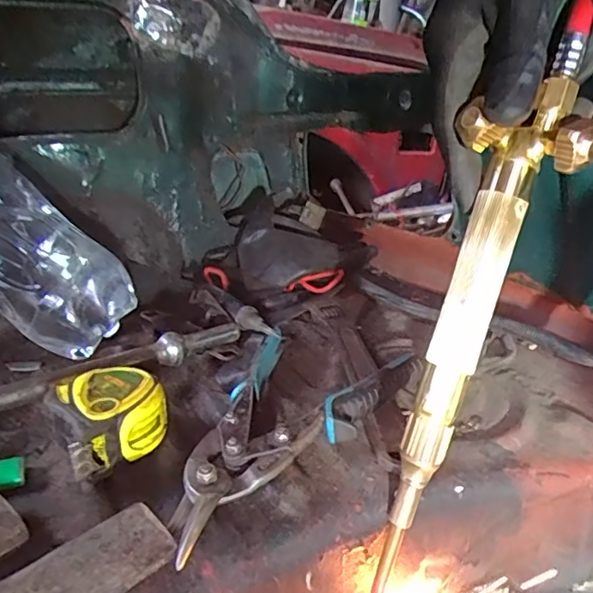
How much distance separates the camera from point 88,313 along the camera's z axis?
1.470ft

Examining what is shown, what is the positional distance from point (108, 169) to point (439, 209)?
1.176m

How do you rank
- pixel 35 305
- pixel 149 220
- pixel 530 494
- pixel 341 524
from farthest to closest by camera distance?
1. pixel 149 220
2. pixel 35 305
3. pixel 530 494
4. pixel 341 524

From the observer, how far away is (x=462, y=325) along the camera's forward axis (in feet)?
0.994

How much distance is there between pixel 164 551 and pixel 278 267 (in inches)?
14.02

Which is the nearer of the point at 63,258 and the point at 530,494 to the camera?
the point at 530,494

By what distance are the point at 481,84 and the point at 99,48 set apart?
0.481 m

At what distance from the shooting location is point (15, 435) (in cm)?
36.3

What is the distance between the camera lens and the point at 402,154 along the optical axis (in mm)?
1779

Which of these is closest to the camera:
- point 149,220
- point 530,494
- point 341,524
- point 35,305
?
point 341,524

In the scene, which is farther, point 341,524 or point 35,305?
point 35,305

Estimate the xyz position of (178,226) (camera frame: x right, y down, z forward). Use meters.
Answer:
(-0.136, -0.081, 0.629)

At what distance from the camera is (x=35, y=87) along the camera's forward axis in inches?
23.75

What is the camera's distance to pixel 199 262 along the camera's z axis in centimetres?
64.6

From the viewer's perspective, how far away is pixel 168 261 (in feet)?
2.005

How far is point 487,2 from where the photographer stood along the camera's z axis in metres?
0.271

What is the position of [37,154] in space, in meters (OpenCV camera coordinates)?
(-0.252, -0.138, 0.536)

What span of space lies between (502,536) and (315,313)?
10.28 inches

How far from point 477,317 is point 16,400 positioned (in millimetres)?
294

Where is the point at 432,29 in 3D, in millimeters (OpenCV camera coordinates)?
(75, -147, 297)

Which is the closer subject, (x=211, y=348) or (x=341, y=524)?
(x=341, y=524)

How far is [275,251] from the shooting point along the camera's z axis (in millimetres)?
600

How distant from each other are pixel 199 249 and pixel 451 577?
0.434 metres
